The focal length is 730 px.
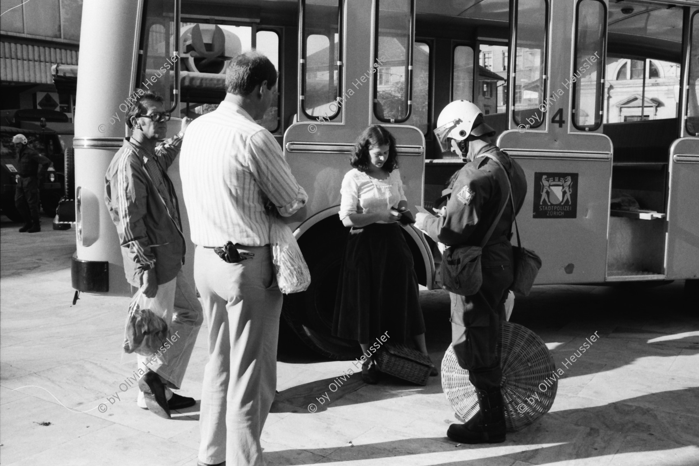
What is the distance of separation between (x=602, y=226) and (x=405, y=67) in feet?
6.93

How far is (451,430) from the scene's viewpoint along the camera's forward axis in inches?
160

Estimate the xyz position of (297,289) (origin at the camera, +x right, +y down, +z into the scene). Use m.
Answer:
(-0.23, 0.25, 3.20)

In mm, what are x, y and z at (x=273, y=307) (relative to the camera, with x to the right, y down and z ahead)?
(-346, 337, 3297)

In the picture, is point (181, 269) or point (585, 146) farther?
point (585, 146)

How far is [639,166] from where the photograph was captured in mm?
6621

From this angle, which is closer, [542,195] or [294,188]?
[294,188]

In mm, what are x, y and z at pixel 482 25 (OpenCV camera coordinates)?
(1324, -2070, 7230)

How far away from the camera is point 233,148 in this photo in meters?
3.09

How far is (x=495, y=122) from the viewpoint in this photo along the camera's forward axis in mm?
7160

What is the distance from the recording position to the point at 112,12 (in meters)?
4.86

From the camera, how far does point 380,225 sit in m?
4.95

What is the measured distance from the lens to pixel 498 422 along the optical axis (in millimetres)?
4016

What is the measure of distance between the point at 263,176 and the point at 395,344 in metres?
2.29

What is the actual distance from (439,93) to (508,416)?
4011 millimetres

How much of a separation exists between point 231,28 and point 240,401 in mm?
3746

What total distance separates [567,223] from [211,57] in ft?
10.8

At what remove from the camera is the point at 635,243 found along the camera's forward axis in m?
6.50

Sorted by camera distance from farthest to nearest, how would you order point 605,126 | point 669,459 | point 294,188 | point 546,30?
point 605,126 > point 546,30 > point 669,459 > point 294,188

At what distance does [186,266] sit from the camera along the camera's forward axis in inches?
206

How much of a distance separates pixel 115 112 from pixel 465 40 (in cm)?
390

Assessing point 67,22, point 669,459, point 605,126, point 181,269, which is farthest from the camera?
point 67,22

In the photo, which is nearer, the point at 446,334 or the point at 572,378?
the point at 572,378
